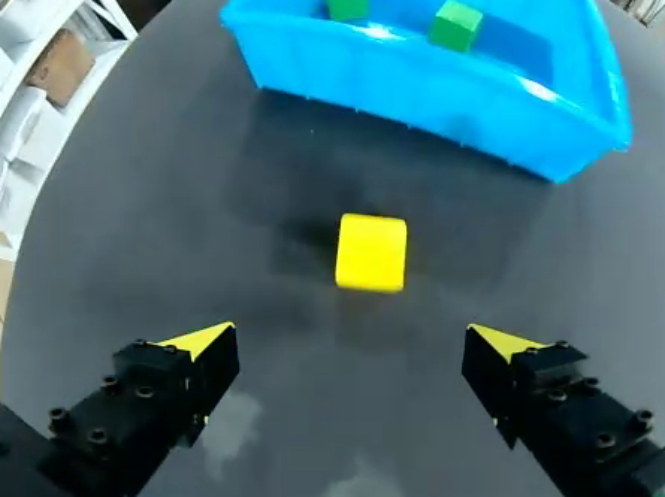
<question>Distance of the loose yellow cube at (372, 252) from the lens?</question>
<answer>140 mm.</answer>
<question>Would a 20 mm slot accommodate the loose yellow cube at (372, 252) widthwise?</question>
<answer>No.</answer>
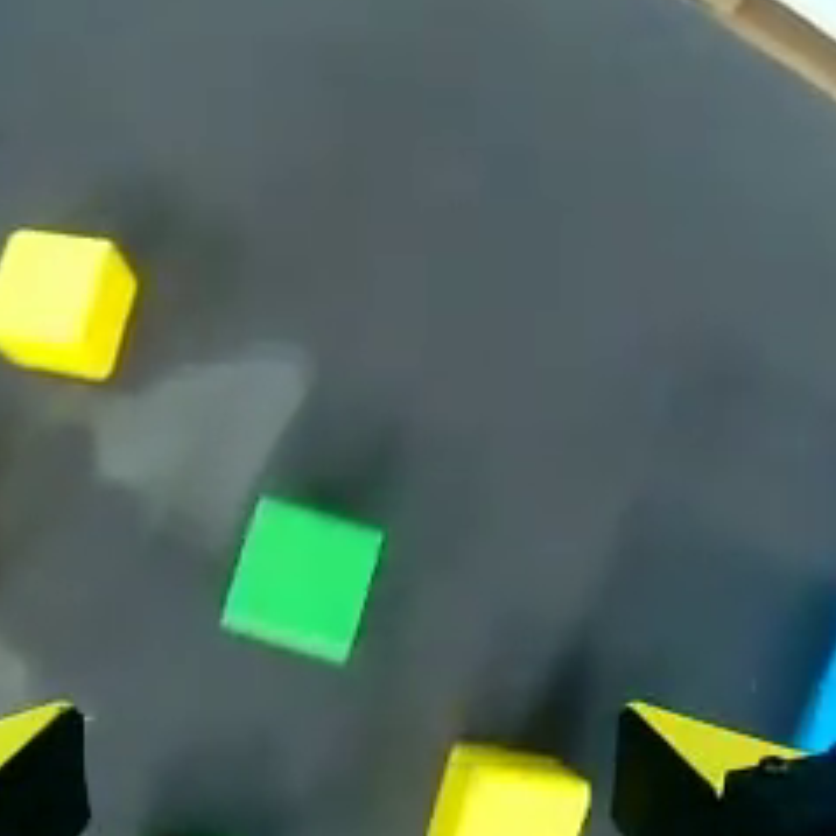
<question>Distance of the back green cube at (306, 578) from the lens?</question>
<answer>161 mm.</answer>
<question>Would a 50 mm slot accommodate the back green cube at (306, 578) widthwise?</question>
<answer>Yes.</answer>
